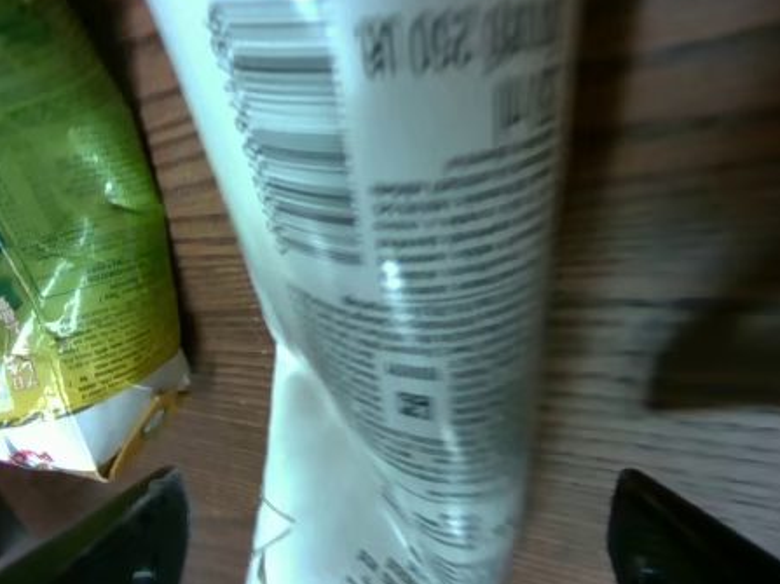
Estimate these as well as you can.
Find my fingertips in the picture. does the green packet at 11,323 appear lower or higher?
In the picture, the green packet at 11,323 appears higher than the fingertips.
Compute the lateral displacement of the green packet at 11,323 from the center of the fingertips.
That's 9.1 cm to the left.
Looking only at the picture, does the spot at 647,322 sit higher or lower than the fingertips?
The spot at 647,322 is higher in the picture.
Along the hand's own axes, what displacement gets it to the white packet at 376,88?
I'd say 0.2 cm to the left, 6.6 cm up and 1.5 cm back.
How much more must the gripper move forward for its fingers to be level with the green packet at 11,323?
About 4.6 cm along the axis.
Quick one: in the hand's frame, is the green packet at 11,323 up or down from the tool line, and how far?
The green packet at 11,323 is 0.9 cm up.
